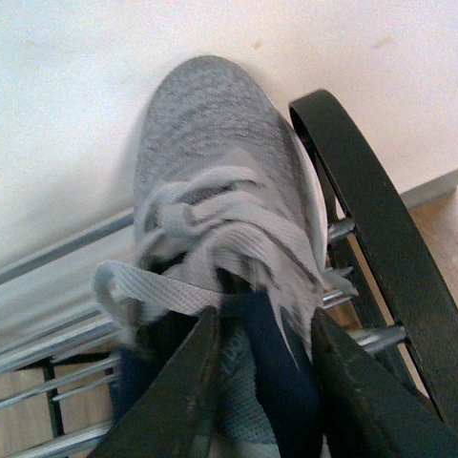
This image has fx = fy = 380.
side shift to align with the side arch at pixel <376, 219> (cm) ... 4.2 right
the side arch at pixel <376, 219> along-axis offset from fingertips (cm) ... 4.2
